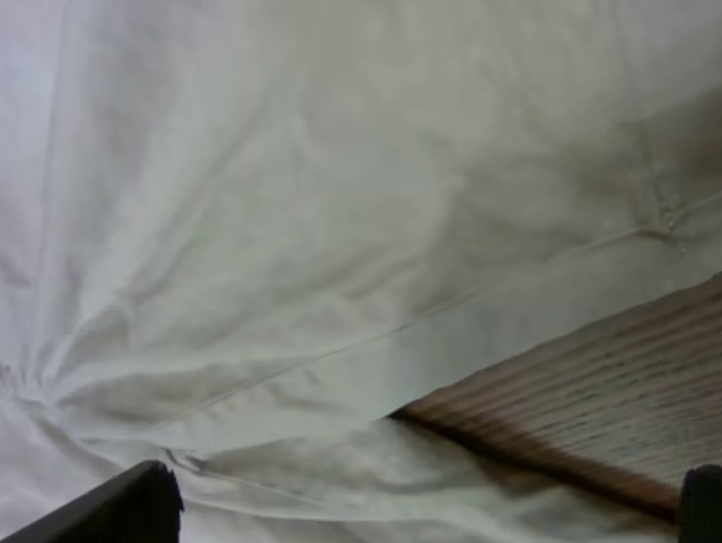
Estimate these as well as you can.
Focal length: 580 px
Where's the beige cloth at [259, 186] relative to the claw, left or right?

Should be left.

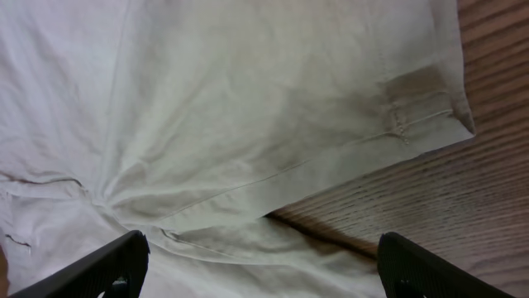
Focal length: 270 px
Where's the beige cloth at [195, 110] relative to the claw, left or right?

Should be left.

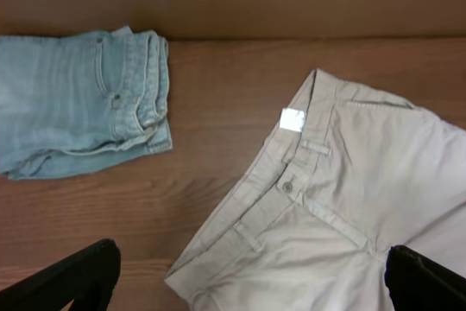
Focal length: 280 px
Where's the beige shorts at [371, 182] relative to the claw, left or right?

Should be right.

